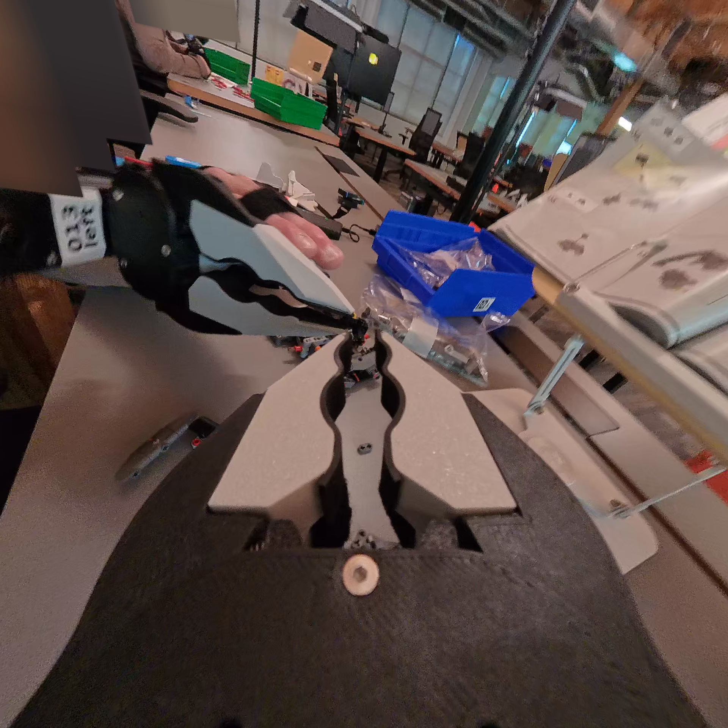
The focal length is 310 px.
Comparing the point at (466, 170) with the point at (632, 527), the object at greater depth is the point at (466, 170).
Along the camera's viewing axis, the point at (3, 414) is 34.9 cm out.
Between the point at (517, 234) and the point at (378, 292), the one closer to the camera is the point at (517, 234).
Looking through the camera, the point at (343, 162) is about 137.8 cm away.
